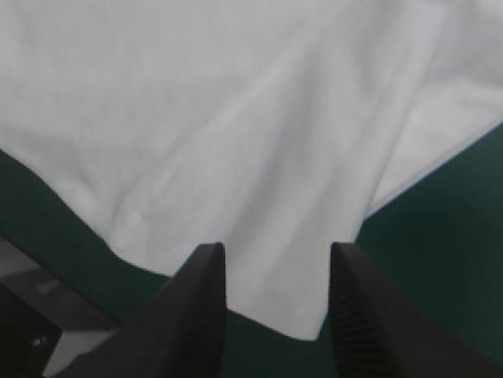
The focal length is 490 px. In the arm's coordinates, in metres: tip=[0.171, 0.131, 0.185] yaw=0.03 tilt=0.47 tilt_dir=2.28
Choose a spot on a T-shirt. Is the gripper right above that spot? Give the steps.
T-shirt: pixel (229, 84)
Where the gripper would land: (340, 222)
Offset right in the picture ≈ -0.057 m
Offset up in the picture ≈ 0.065 m
Picture right, in the arm's axes = (cos(yaw), sin(yaw)) = (cos(0.03), sin(0.03)) = (1.000, 0.030)
Picture up, in the arm's axes = (-sin(yaw), cos(yaw)) = (-0.030, 1.000)
Move = offset right × picture right + offset up × picture up = -0.057 × (1.000, 0.030) + 0.065 × (-0.030, 1.000) = (-0.059, 0.063) m
Target = tip + move = (0.171, 0.131) + (-0.059, 0.063) = (0.112, 0.194) m
Distance to move = √((-0.059)² + 0.063²) = 0.086 m
Lined up (within 0.02 m)? 0.086 ≥ 0.02, so no
